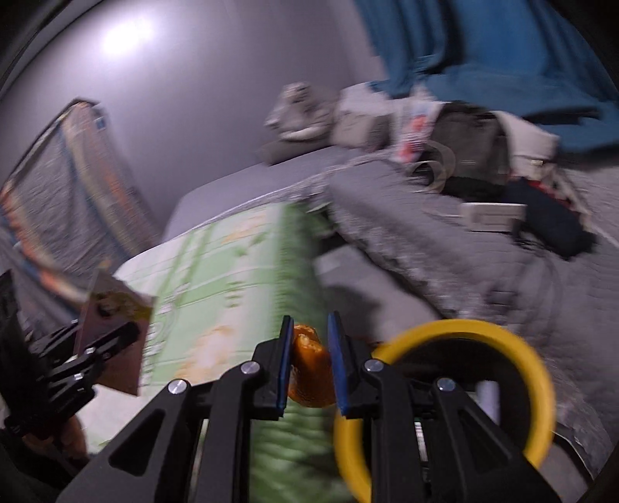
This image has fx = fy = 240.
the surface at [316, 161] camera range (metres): 1.449
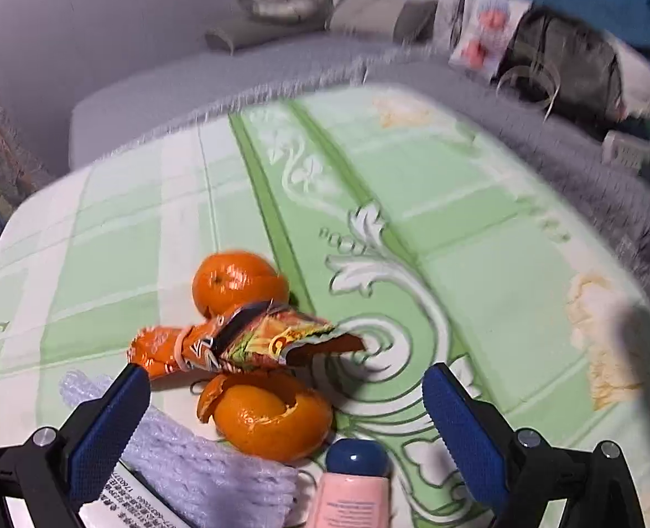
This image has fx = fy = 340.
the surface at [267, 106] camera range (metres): 0.456
